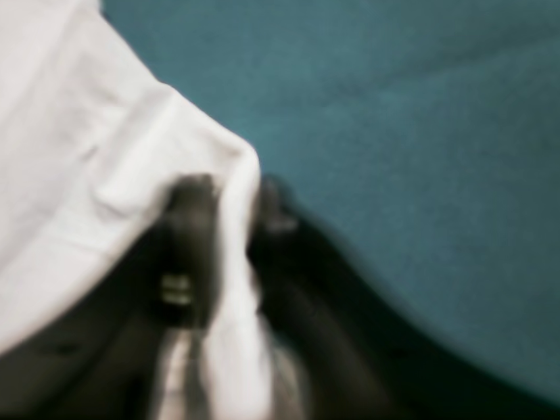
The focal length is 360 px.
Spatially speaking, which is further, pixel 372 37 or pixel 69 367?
pixel 372 37

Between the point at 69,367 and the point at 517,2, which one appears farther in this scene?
the point at 517,2

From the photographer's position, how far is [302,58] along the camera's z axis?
12.2 cm

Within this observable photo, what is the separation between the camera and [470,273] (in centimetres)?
10.4

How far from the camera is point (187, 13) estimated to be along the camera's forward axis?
0.430ft

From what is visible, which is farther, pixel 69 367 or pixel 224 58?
pixel 224 58

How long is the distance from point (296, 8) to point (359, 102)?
0.04m

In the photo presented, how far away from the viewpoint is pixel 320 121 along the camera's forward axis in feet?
0.39

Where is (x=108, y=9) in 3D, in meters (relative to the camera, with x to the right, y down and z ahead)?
(-0.067, -0.078, 0.133)

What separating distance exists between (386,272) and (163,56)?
104 millimetres

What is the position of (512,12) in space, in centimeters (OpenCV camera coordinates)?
(6.6, -5.7, 11.4)

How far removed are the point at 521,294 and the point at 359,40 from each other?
8.7 cm

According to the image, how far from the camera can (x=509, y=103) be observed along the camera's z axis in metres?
0.11

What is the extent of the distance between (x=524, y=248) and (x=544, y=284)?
0.40 inches

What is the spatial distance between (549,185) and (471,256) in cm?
2.7

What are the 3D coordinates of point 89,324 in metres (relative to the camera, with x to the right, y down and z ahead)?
(-0.033, 0.020, 0.058)

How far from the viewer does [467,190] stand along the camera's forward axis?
10.8cm

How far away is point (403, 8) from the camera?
0.391 feet

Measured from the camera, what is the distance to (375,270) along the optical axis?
0.11 meters

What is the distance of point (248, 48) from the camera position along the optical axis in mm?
125
